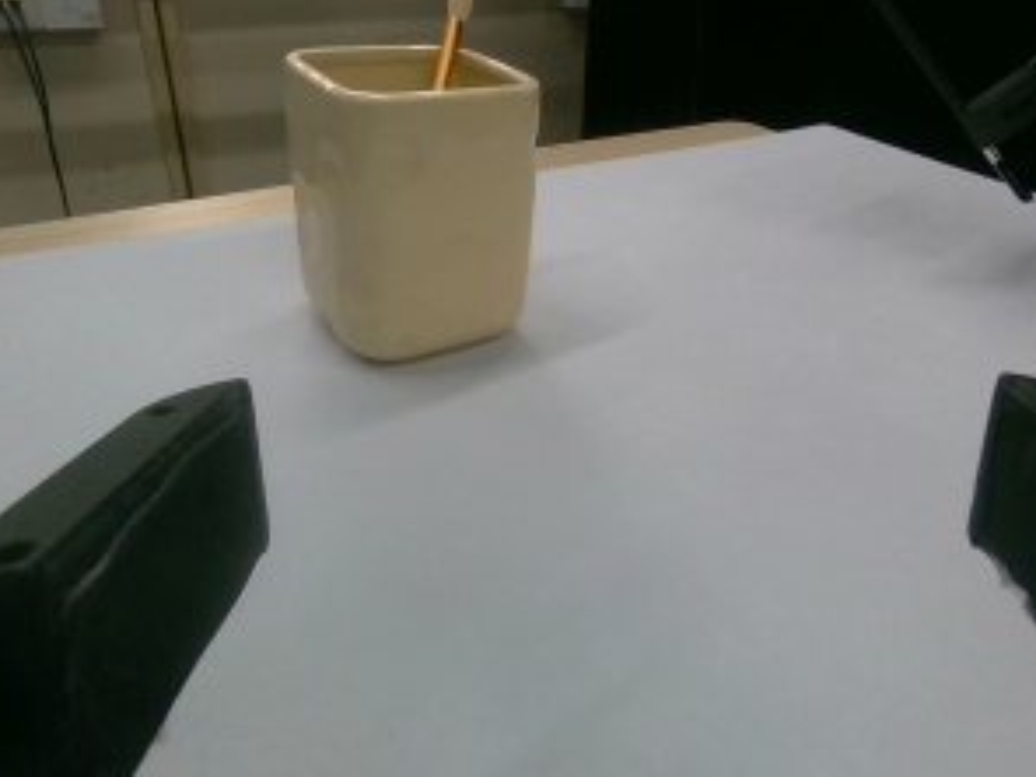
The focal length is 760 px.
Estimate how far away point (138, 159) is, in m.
1.342
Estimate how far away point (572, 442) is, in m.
0.278
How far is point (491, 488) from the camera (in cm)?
25.5
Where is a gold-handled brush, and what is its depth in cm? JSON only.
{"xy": [463, 1], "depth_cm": 32.5}
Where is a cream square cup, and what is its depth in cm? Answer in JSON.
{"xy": [411, 155], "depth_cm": 26.3}
